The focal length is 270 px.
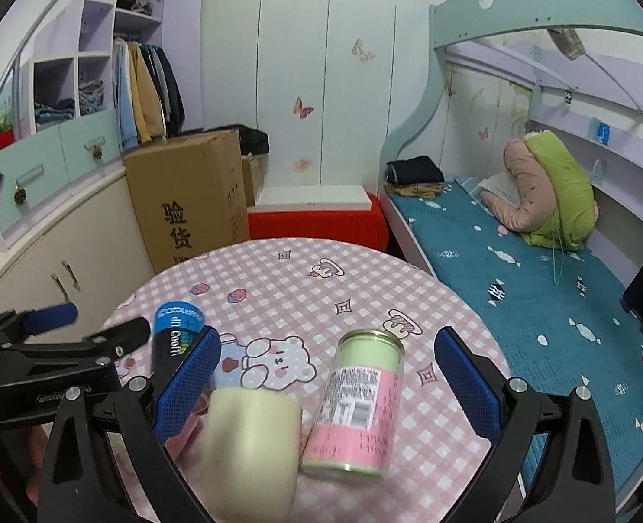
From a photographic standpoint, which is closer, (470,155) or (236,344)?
(236,344)

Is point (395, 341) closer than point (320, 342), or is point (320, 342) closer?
point (395, 341)

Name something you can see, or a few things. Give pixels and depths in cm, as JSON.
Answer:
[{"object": "cardboard box", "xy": [192, 198], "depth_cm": 93.1}, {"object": "bed", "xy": [521, 276], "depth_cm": 83.4}, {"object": "table", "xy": [308, 284], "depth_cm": 39.5}, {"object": "red bench", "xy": [317, 228], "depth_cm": 140.8}, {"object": "pink-green can", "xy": [356, 401], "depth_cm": 17.9}]

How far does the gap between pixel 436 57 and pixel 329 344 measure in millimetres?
1697

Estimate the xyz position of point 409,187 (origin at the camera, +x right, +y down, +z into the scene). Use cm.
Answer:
(49.1, -41.0, 139.2)

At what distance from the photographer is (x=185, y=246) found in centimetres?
106.0

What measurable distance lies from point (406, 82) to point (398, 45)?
248 mm

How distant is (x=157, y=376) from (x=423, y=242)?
1.092m

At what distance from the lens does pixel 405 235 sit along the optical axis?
120.2 centimetres

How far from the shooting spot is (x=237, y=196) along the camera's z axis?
1.124 meters

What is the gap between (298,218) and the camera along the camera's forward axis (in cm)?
136.8

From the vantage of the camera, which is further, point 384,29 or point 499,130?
point 499,130

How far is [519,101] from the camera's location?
49.29 inches

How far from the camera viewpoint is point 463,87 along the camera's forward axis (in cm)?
125.8

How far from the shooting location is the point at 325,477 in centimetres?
16.3

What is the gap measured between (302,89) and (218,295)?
1.400 meters

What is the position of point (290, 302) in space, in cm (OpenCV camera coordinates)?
(-4.2, 5.7, 36.4)

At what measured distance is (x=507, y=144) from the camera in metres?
1.169
